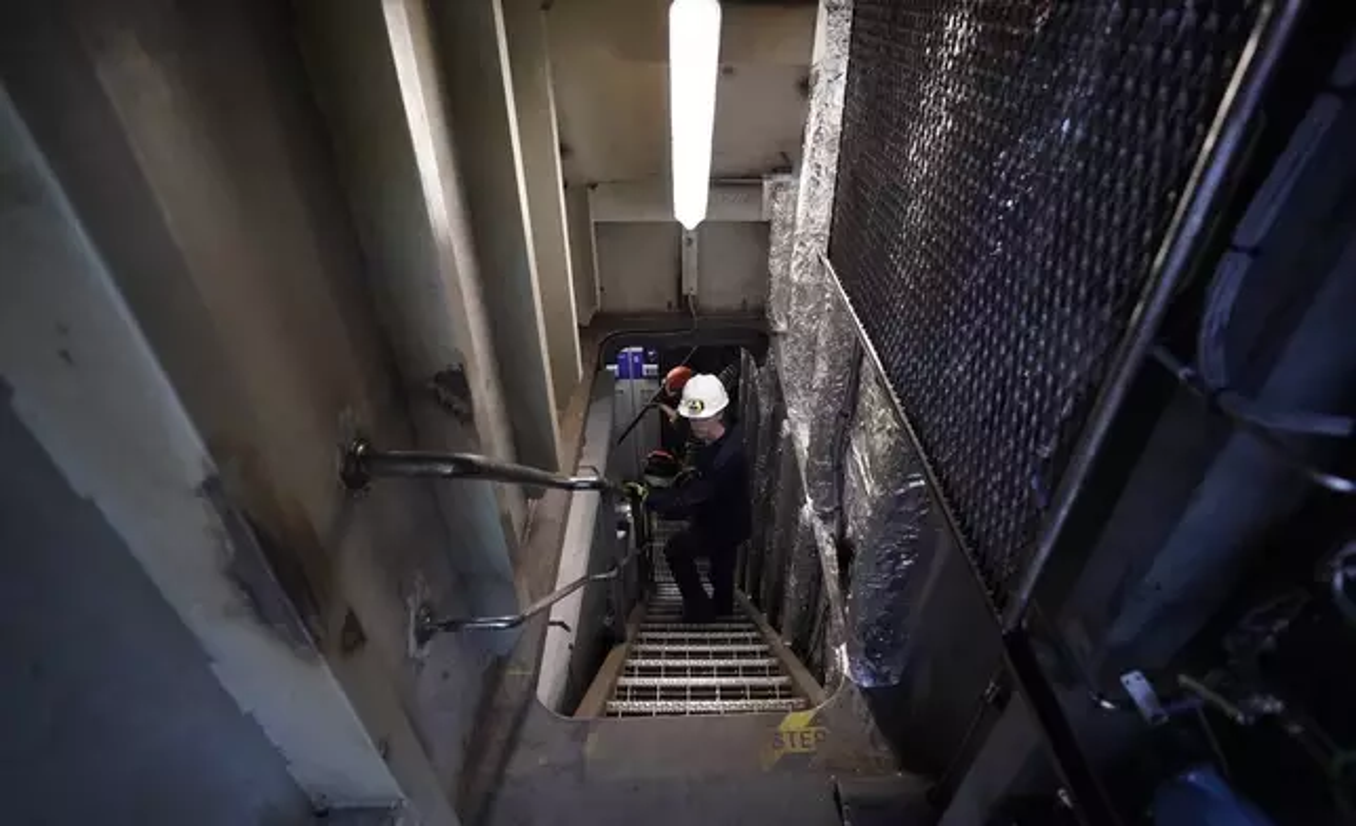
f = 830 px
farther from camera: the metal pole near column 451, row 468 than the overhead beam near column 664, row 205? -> No.
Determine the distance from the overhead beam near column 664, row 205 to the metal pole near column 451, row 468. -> 3.03 metres.
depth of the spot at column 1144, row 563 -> 1.77 metres.
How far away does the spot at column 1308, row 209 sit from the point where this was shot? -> 1.51 metres.
